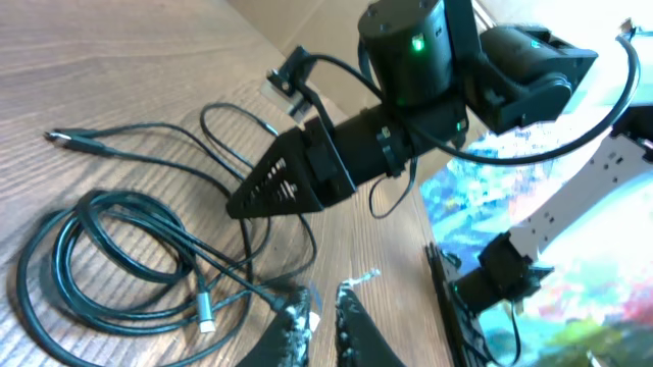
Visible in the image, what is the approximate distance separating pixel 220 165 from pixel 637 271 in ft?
4.748

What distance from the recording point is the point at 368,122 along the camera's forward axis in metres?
0.264

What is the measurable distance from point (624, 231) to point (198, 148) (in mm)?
1338

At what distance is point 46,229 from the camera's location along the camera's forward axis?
0.205 meters

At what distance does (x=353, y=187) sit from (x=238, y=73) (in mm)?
453

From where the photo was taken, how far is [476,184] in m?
1.055

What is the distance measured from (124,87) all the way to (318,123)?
0.806 ft

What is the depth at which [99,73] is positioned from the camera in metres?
0.339

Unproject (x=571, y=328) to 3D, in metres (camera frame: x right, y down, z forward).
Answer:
(0.960, 0.568, 1.287)

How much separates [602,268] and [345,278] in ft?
3.986

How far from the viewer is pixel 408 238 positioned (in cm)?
65.8

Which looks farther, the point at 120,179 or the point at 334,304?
the point at 334,304

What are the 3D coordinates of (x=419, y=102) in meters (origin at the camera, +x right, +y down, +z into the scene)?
(0.067, -0.059, 0.240)

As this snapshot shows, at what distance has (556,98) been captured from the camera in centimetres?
23.8

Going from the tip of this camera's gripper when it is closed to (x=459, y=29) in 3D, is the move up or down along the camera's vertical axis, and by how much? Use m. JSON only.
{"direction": "up", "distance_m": 0.137}

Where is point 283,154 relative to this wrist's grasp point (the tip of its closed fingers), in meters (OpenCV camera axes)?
(-0.032, -0.056, 0.152)

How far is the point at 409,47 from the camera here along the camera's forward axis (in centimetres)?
20.9

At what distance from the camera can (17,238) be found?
0.636 feet

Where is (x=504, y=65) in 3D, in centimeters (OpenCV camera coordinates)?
(13.2, -8.8, 24.5)

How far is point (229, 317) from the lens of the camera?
25.9 cm

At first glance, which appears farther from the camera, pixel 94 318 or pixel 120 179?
pixel 120 179

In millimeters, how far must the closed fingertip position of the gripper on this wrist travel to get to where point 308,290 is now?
264

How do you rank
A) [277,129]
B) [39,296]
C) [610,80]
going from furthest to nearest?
[277,129], [610,80], [39,296]

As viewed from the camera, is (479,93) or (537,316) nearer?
(479,93)

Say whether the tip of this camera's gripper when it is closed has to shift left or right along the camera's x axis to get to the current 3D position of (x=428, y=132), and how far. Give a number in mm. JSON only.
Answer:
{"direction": "right", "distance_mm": 79}

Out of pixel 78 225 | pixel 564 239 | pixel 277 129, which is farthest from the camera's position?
pixel 277 129

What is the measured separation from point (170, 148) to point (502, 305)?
0.501 m
